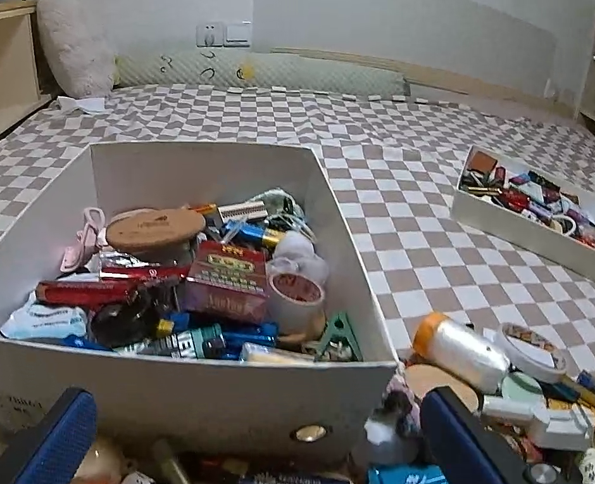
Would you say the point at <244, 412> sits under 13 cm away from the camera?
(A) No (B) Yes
A
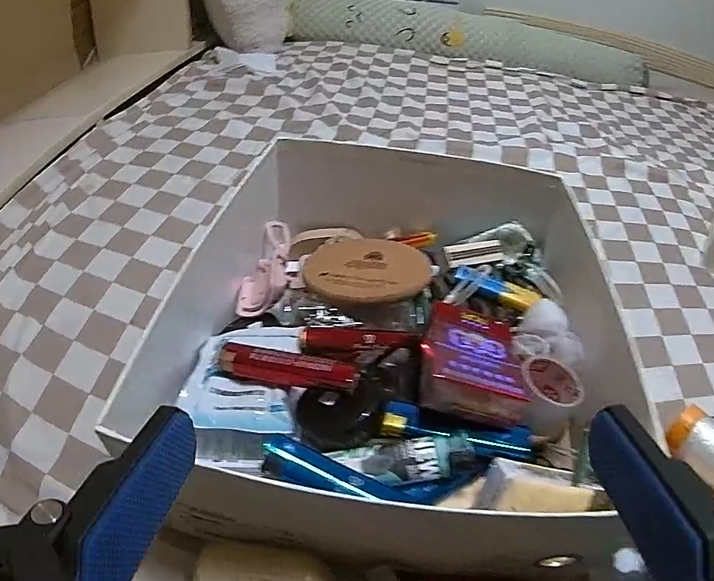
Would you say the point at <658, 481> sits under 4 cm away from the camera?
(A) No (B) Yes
A
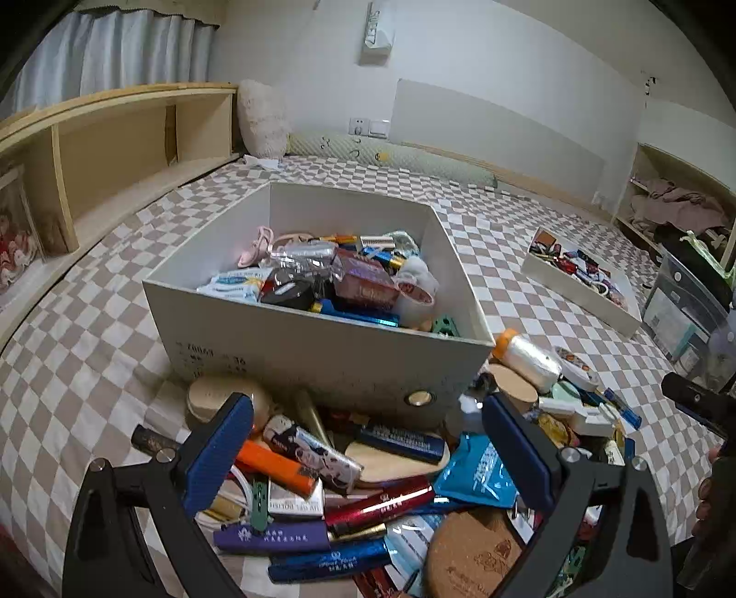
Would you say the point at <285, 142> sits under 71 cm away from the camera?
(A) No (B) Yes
A
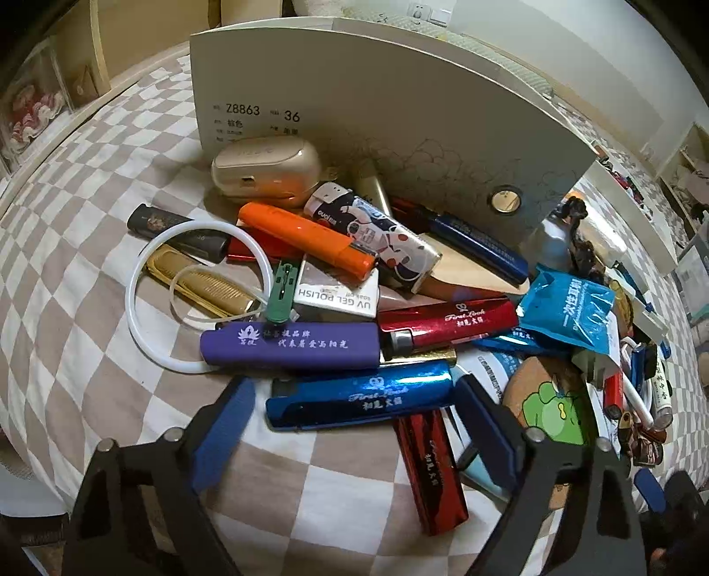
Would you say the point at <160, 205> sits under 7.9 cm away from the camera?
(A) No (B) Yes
A
